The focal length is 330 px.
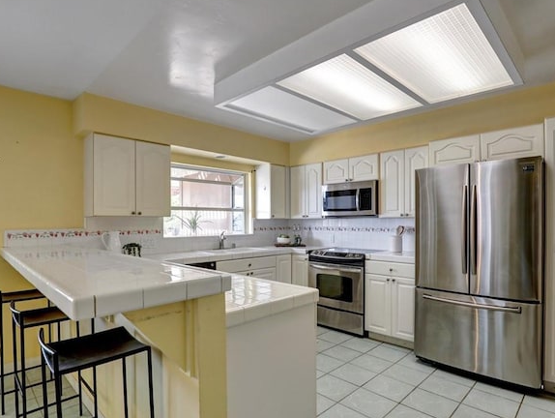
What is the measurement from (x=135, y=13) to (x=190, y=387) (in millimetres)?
1968

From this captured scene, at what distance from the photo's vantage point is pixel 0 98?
280cm

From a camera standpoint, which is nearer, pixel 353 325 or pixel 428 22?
pixel 428 22

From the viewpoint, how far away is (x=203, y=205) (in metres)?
4.47

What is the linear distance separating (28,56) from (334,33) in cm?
216

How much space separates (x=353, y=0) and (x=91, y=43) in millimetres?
1687

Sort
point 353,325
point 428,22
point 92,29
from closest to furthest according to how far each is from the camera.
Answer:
point 428,22 < point 92,29 < point 353,325

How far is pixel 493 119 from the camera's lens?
3.19 meters

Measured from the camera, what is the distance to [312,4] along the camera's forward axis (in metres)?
1.86

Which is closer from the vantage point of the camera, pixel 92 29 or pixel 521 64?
pixel 92 29

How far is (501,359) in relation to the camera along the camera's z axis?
2.60 meters

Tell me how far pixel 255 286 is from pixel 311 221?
3349 mm

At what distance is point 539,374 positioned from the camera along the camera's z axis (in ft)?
8.11

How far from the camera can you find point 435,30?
1.81m

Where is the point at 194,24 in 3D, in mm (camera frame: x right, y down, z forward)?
(-498, -1103, 1997)

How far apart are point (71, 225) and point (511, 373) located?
4.00 metres

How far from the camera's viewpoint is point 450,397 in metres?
2.46

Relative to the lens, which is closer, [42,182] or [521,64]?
[521,64]

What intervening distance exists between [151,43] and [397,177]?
2.84 meters

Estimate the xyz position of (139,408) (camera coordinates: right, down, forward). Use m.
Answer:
(-0.69, 1.00, 1.60)

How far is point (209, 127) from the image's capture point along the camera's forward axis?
159 inches

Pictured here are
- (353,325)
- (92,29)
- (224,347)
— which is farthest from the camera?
(353,325)

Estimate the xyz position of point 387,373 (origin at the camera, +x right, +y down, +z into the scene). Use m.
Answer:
(0.95, 1.42, 2.84)
